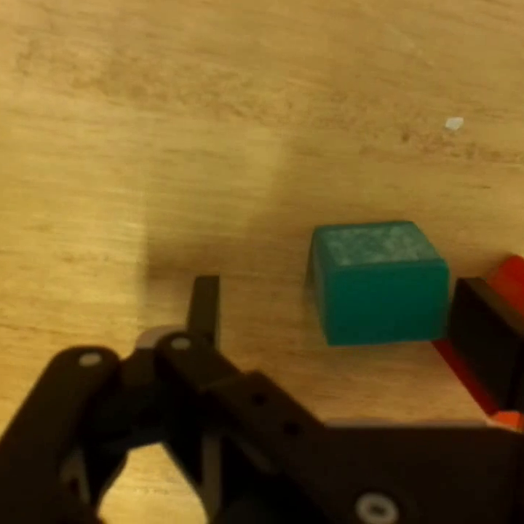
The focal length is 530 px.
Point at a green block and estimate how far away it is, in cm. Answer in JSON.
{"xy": [379, 270], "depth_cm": 14.1}
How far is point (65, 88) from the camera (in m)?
0.155
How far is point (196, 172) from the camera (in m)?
0.165
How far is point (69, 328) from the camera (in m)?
0.188
